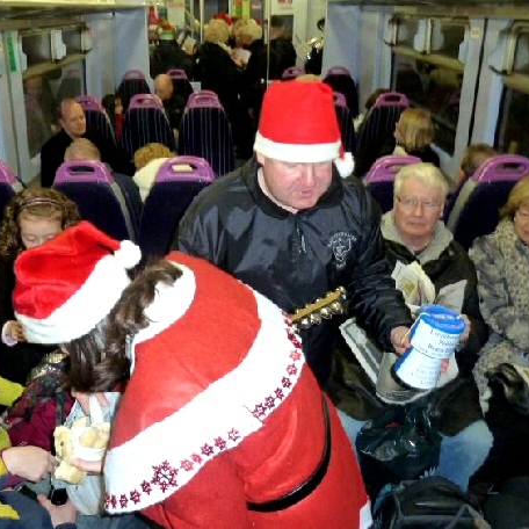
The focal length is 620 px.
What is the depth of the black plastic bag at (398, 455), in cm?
209.6
